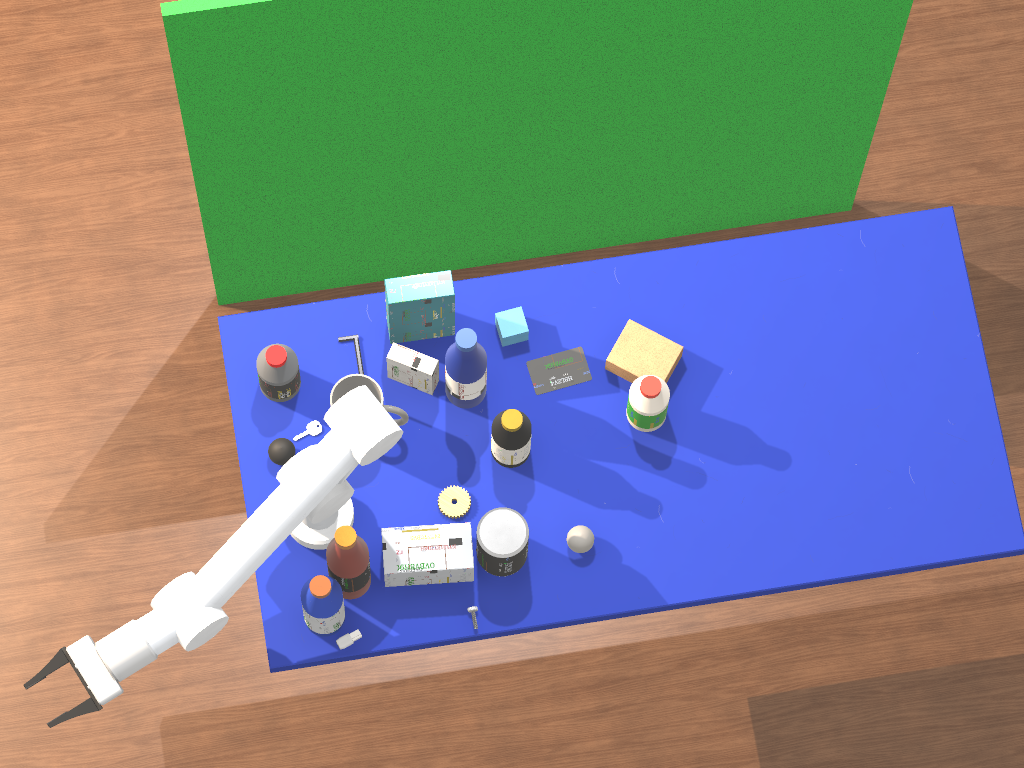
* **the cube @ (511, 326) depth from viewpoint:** 16.9 ft.
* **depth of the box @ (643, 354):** 16.9 ft.
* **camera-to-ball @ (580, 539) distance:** 16.6 ft.
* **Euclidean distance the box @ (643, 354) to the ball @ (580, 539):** 1.0 ft.
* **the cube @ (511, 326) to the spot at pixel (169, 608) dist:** 2.2 ft.
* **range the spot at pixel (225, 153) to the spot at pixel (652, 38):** 2.3 ft.
